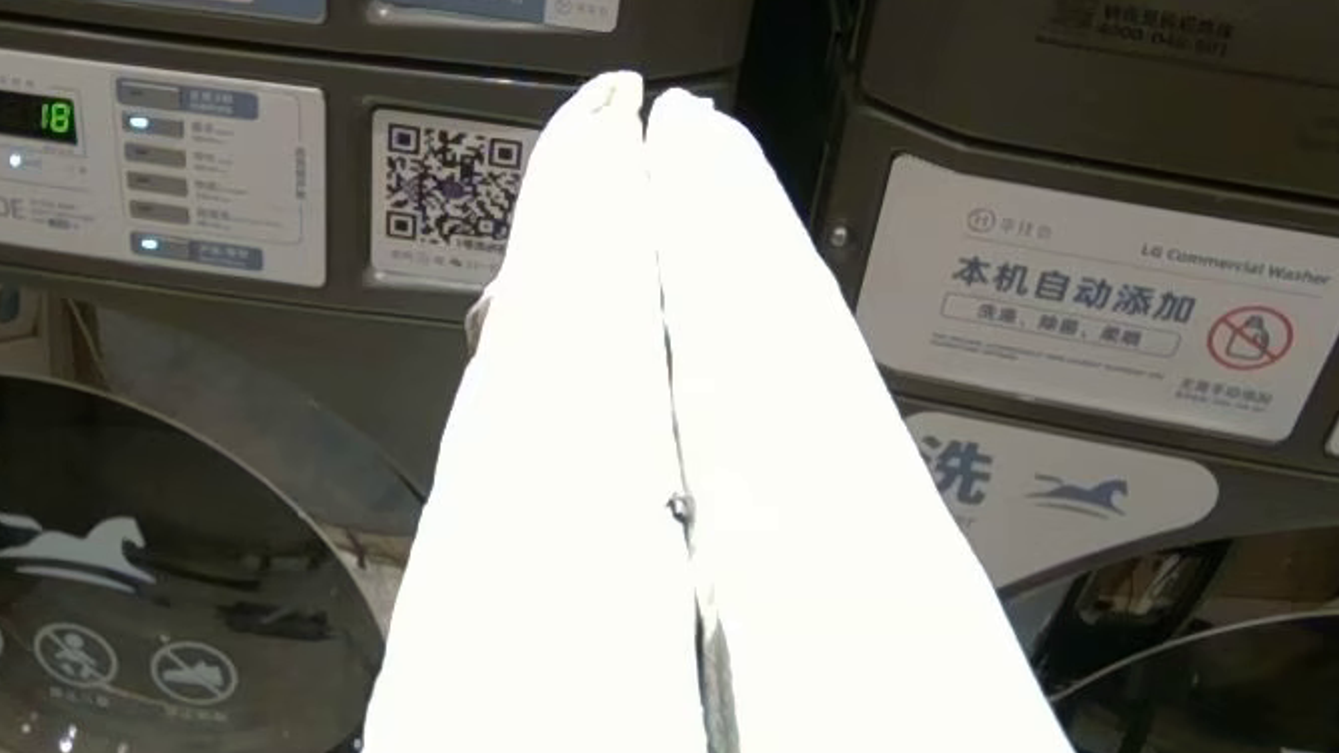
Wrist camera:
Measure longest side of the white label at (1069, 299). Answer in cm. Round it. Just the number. 19
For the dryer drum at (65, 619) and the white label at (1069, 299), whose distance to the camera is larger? dryer drum
